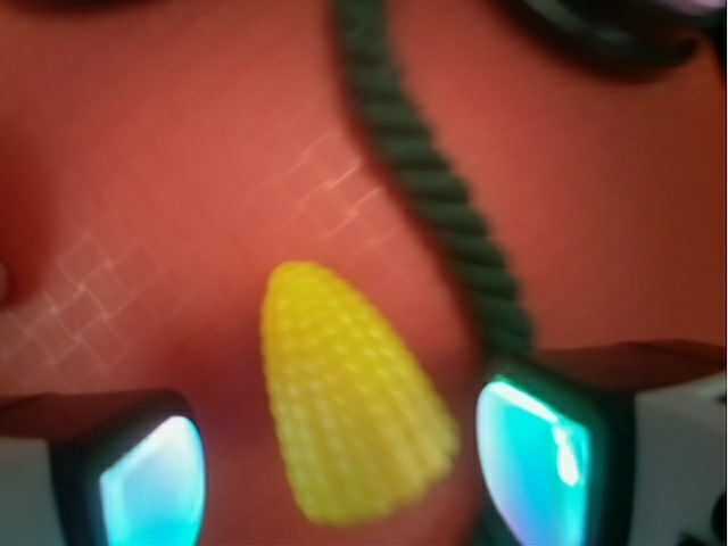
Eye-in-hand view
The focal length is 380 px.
### Estimate the distance from the camera to the spot at pixel (298, 185). [millimetres] Leave out the unit.
86

### What depth would a depth sensor at the camera report for the spot at pixel (284, 57)? [millimetres] Leave out the unit.
85

### From where this photo was taken, how far away is the spot at pixel (34, 151)? [millimetres] Leave out the unit.
79

### Guess how far the spot at pixel (327, 256) is from the lens. [millimetres] Leave out the unit.
87

### Distance between the spot at pixel (236, 505) and the spot at pixel (298, 185) please
[millimetres] Leave out the unit.
77

### Depth estimate for the spot at pixel (626, 232), please. [millimetres] Leave out the unit.
97

### Checking: how far is the spot at pixel (236, 505) from my camera right now? [millimetres] Leave out the unit.
86

### distance the spot at pixel (34, 151) and the spot at pixel (212, 455)
[millimetres] Leave out the unit.
80

